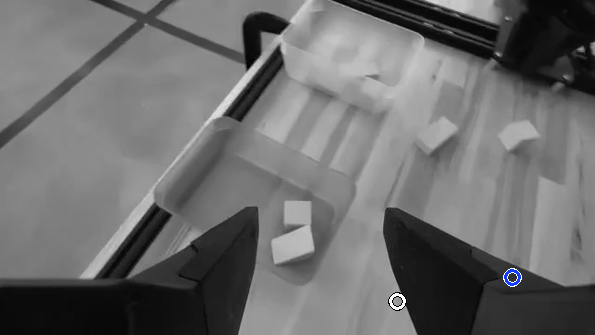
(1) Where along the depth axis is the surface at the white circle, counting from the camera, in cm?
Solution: It's 32.5cm away.
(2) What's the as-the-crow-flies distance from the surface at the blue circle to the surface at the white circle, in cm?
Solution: Estimated: 29.9cm.
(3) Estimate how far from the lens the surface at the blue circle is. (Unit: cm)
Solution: 6.0cm or so.
